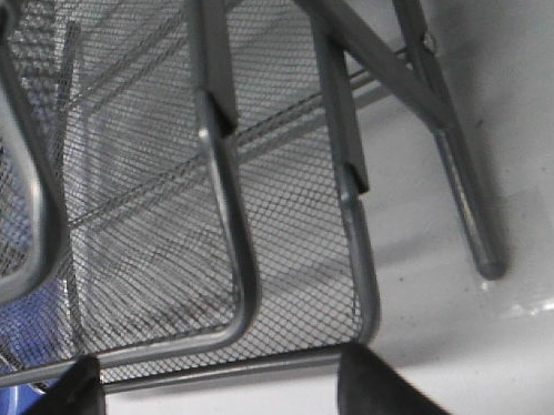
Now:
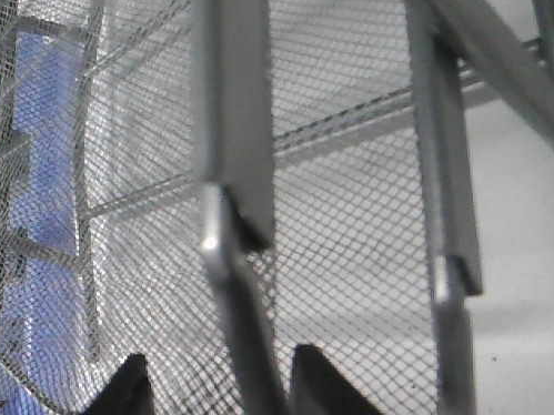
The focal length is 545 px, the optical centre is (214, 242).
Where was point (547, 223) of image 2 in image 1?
[426, 176]
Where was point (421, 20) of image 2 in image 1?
[318, 25]
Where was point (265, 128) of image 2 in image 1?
[228, 67]
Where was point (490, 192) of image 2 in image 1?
[387, 161]
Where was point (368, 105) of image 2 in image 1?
[296, 106]
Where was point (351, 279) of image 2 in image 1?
[294, 239]
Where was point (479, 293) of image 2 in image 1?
[367, 190]
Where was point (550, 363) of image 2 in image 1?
[437, 274]
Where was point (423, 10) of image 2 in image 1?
[317, 17]
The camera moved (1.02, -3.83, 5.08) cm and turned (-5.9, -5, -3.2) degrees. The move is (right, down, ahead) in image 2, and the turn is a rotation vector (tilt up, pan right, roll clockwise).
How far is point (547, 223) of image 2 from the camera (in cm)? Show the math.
Same point in image 1: (426, 176)
Lens distortion: small
Without the rotation = (426, 176) rotated by (5.9, 5, 3.2) degrees = (492, 128)
Parallax in y = 128 - 223 = -95 px
Pixels from centre = 128 - 242 = -114 px
Depth = (focal length * move down - pixels from centre * move ahead) / parallax = (545 * (-3.83) - (-114) * 5.08) / (-95) = (-2087.35 - (-579.12)) / (-95) = -1508.23 / (-95) = 15.9 cm
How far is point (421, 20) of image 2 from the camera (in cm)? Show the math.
Same point in image 1: (318, 25)
Lens distortion: small
Without the rotation = (318, 25) rotated by (5.9, 5, 3.2) degrees = (389, -41)
Parallax in y = -41 - 20 = -61 px
Pixels from centre = -41 - 242 = -283 px
Depth = (focal length * move down - pixels from centre * move ahead) / parallax = (545 * (-3.83) - (-283) * 5.08) / (-61) = (-2087.35 - (-1437.64)) / (-61) = -649.71 / (-61) = 10.7 cm
